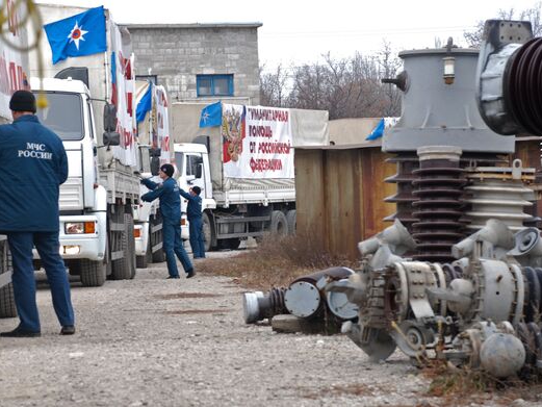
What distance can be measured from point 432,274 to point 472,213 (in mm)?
1861

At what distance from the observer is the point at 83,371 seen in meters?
8.04

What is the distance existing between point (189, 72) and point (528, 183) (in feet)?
179

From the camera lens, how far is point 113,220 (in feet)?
64.2

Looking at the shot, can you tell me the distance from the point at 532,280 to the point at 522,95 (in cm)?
271

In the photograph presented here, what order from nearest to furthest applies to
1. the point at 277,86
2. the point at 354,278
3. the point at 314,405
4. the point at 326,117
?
the point at 314,405 < the point at 354,278 < the point at 326,117 < the point at 277,86

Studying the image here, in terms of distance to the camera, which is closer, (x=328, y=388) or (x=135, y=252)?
(x=328, y=388)

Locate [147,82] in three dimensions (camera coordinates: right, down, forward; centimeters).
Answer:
(-261, -254, 2607)

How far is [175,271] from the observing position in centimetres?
2106

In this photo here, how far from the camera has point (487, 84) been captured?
5.26m

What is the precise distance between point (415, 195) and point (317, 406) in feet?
11.8

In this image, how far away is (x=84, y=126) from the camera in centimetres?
1723

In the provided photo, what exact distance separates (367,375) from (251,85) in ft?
183

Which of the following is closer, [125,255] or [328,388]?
[328,388]

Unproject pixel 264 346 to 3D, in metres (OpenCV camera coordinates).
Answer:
(-0.05, 1.07, 9.34)

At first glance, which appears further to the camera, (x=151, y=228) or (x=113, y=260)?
(x=151, y=228)

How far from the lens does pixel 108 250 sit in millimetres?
19273

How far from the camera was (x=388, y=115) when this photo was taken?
6775 cm

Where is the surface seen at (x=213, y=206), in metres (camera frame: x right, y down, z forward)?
(-1.54, 0.08, 33.33)

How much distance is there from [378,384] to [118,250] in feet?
43.1

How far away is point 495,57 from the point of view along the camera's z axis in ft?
17.9

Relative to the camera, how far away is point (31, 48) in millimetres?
2837

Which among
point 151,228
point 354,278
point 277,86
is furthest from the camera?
point 277,86
